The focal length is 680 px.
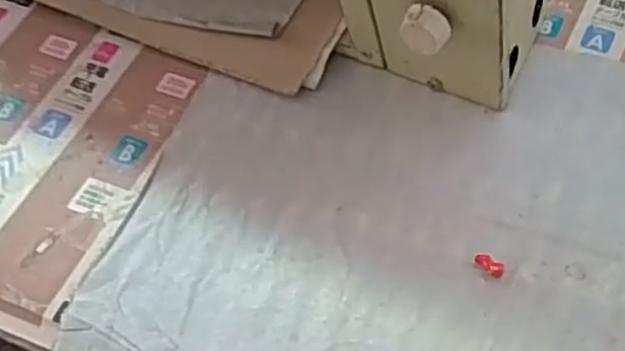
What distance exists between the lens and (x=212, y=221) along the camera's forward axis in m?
0.43

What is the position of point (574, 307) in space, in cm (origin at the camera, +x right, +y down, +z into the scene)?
(14.2, 7.1, 34.6)

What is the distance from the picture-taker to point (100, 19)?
537 millimetres

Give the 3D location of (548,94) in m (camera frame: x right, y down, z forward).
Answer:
(0.150, -0.053, 0.423)

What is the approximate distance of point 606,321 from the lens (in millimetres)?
338

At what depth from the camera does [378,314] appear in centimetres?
37.5

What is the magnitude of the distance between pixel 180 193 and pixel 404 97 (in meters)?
0.15

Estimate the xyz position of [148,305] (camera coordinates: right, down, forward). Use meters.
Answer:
(-0.088, 0.075, 0.413)

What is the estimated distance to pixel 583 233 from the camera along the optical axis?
368 millimetres

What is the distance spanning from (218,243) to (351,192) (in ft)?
0.27

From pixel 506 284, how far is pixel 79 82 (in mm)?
315

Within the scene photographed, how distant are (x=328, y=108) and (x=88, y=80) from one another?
0.16m

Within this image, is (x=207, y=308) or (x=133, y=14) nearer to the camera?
(x=207, y=308)

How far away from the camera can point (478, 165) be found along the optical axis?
0.41 m

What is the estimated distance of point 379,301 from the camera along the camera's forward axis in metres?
0.38

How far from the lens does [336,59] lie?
1.544ft

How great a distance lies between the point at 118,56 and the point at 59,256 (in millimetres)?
149

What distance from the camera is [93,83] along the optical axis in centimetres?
51.2

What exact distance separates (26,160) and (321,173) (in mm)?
187
